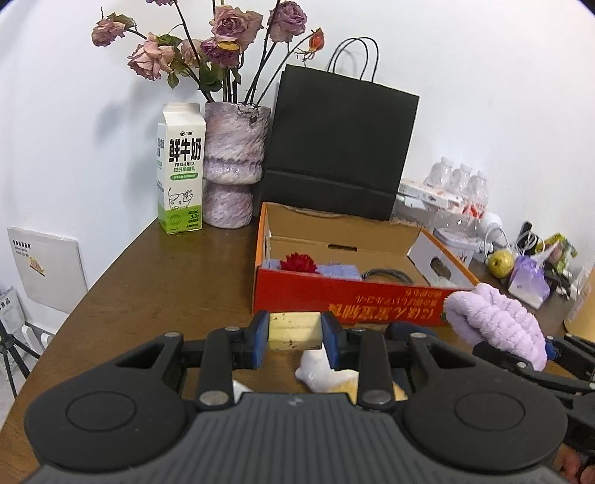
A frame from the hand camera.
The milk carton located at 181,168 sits 43 centimeters from the camera.
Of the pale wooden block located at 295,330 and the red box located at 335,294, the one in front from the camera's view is the pale wooden block.
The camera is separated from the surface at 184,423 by 5 centimeters.
